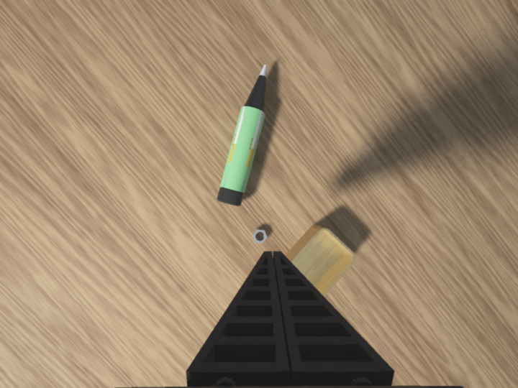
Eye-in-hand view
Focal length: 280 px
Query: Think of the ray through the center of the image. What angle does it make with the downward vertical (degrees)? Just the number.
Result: 7
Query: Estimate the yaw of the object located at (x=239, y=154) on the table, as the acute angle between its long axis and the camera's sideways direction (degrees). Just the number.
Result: 75
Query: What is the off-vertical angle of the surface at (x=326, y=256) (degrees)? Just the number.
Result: 90
